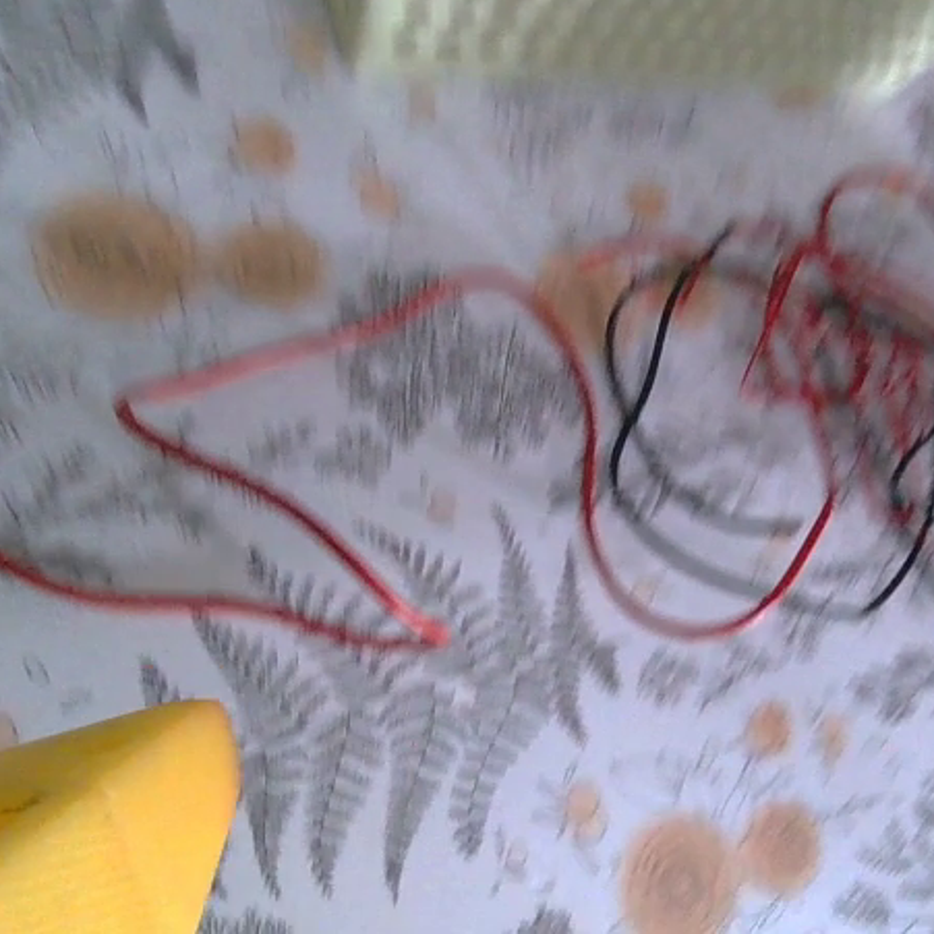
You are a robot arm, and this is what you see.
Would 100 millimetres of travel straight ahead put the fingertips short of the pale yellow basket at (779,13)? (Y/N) Y
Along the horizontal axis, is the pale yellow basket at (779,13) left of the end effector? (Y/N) N
